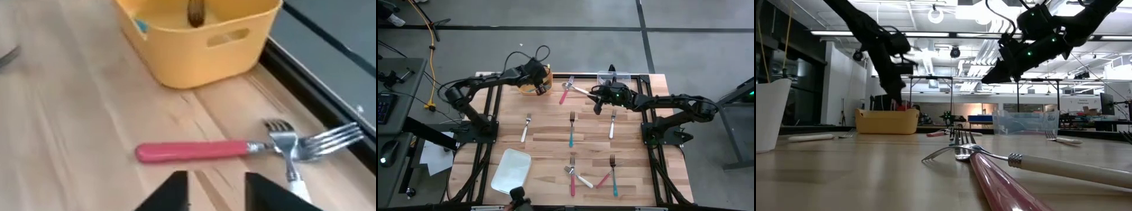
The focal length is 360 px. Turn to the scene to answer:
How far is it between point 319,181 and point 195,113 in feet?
0.423

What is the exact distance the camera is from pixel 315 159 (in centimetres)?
31.6

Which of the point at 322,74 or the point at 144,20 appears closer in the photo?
the point at 144,20

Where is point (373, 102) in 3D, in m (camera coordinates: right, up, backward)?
(0.888, 0.013, -1.747)

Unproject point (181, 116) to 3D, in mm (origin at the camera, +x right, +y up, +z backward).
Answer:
(-6, -12, -354)

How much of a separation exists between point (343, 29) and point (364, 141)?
2.167 metres

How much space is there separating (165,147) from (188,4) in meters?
0.257

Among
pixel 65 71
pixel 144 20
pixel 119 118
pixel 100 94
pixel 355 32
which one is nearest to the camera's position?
pixel 119 118

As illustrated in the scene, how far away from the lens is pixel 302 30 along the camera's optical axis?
2237 mm

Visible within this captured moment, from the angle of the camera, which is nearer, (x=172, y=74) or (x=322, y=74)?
(x=172, y=74)

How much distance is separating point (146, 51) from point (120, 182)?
0.145 meters

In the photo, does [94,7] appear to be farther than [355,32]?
No

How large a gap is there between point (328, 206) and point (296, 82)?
14.1cm

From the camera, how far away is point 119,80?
395mm

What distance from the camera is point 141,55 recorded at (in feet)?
1.355

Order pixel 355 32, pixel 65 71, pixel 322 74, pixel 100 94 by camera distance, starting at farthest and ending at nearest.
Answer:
pixel 355 32 → pixel 322 74 → pixel 65 71 → pixel 100 94

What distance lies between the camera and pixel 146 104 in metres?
0.366

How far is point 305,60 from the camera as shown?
6.546ft

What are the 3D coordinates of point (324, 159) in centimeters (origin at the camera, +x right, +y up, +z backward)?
(12.0, -4.8, -31.8)

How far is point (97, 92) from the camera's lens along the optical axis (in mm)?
377

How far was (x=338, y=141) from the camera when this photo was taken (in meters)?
0.315

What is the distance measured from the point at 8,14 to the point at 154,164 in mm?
331

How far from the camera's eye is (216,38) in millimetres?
343
